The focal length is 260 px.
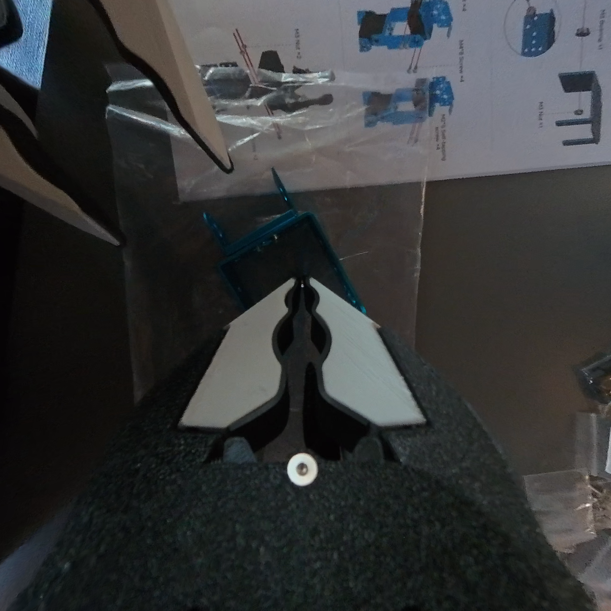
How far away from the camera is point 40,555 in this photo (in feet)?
0.55

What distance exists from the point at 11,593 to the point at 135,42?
1.044 ft

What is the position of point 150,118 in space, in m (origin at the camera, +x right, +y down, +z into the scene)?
(-0.086, -0.104, 0.142)

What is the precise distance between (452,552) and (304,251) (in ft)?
0.45

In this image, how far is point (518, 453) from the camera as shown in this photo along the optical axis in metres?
0.18

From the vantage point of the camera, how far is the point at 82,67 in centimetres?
13.7

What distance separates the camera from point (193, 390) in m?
0.07

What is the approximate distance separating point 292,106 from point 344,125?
3.1 cm

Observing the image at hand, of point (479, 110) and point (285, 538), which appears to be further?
point (479, 110)

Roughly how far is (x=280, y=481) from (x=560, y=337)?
0.690 ft

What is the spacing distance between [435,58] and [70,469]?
0.33 metres

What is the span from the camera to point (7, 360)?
0.500ft

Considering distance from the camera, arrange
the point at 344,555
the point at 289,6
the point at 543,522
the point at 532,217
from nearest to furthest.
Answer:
the point at 344,555, the point at 289,6, the point at 532,217, the point at 543,522

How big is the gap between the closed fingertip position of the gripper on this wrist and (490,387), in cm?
14.4

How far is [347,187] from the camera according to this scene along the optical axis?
0.499 ft

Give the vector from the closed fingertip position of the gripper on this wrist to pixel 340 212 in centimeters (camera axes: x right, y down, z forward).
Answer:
(2.2, -4.1, 0.1)

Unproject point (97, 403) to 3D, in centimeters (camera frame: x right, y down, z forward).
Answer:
(-12.8, 6.0, 15.8)

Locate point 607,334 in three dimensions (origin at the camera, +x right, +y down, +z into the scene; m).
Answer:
(0.201, 0.019, 0.170)

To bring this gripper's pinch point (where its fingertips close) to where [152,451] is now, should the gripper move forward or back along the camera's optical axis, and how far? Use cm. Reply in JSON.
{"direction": "back", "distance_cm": 9.4}

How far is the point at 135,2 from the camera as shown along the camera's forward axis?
80 millimetres

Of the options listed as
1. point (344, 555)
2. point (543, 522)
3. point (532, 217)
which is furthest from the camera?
point (543, 522)

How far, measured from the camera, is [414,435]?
0.06m

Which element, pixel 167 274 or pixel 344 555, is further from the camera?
pixel 167 274

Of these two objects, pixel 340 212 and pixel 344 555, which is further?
pixel 340 212

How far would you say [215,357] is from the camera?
3.27 inches

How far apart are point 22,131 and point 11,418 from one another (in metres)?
0.17

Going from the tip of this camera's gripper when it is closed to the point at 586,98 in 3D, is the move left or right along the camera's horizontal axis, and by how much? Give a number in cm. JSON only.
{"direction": "right", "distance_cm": 16.8}
